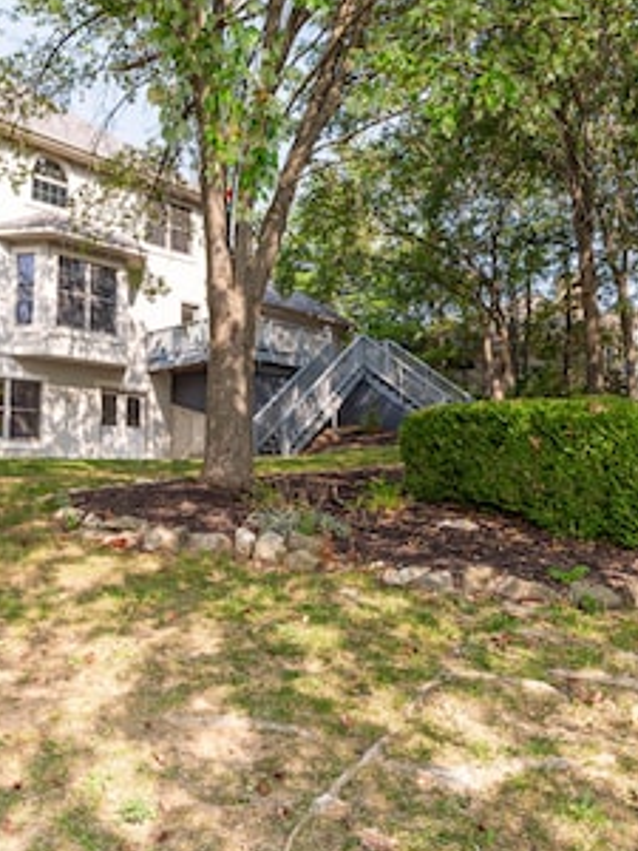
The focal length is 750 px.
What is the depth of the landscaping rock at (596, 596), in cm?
476.6
